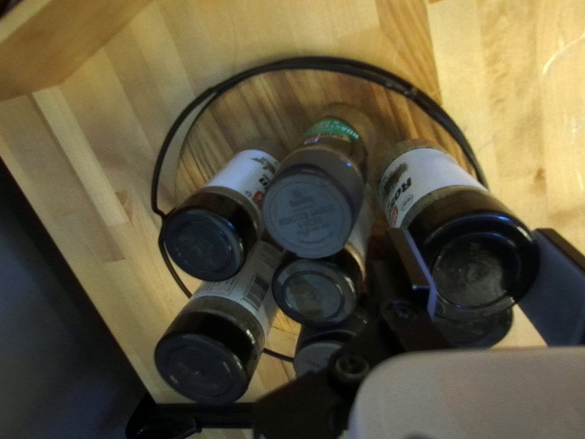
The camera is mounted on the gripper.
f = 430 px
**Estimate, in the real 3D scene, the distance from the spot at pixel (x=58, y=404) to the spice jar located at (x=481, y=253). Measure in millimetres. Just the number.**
613

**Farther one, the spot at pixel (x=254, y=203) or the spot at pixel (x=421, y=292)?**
spot at pixel (x=254, y=203)

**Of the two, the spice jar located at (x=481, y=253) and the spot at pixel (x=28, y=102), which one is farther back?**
spot at pixel (x=28, y=102)

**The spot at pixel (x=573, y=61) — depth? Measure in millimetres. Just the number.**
252

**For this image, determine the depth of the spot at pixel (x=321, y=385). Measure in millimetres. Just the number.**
98

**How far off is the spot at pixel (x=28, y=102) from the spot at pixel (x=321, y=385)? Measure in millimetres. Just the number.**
372

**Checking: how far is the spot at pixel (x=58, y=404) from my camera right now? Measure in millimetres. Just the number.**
562

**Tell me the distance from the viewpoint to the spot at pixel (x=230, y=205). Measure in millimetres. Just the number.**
215

